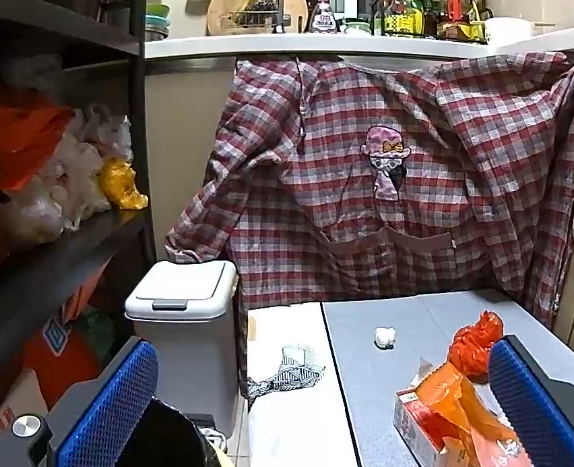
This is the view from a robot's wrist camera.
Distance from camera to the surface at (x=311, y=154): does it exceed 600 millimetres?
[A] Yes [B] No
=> [A]
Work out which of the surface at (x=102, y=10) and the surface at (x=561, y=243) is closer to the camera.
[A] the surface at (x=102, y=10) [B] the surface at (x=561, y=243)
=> [B]
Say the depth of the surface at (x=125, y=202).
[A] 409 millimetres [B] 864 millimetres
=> [B]
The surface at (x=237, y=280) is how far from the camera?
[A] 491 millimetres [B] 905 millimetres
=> [B]
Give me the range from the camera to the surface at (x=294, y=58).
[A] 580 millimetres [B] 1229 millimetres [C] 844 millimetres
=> [C]
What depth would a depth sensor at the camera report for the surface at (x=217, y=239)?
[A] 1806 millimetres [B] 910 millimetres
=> [B]
